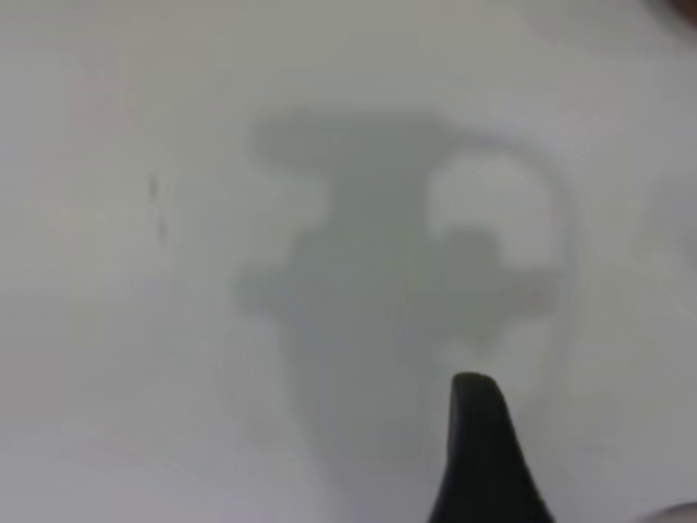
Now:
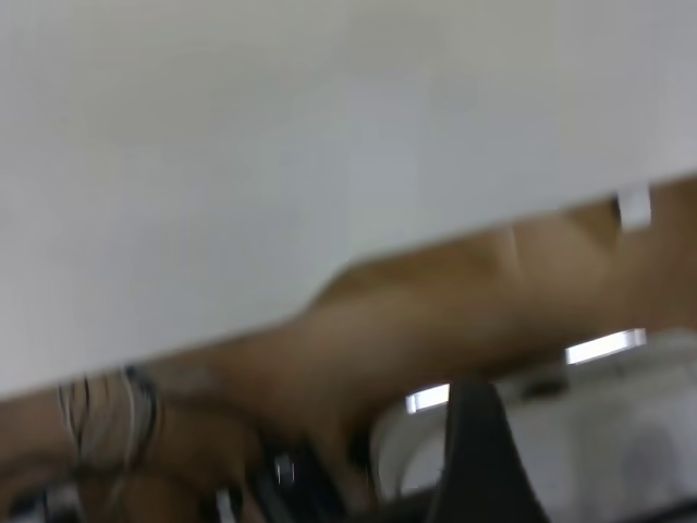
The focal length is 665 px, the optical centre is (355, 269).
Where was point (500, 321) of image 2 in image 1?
out of view
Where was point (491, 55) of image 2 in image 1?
out of view
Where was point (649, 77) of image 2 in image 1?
out of view
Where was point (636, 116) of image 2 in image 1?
out of view
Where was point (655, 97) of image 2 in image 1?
out of view
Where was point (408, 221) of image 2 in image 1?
out of view
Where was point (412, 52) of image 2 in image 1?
out of view
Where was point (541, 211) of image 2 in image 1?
out of view
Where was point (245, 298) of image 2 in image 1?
out of view
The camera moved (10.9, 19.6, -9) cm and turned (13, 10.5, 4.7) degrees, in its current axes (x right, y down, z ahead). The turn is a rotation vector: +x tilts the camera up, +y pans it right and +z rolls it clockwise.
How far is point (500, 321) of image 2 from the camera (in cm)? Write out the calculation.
In image 1: out of view, so can't triangulate
Estimated depth: about 55.1 cm
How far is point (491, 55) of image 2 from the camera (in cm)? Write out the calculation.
In image 1: out of view, so can't triangulate
Estimated depth: about 45.1 cm
